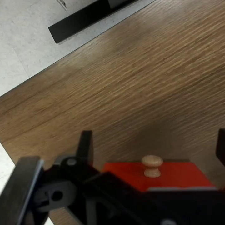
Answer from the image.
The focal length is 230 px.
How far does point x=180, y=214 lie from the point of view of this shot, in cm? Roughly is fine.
8
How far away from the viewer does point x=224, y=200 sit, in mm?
88
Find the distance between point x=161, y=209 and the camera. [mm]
73
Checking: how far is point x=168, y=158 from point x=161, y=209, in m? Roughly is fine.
0.23
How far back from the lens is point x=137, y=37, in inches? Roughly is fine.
11
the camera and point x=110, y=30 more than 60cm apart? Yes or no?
no
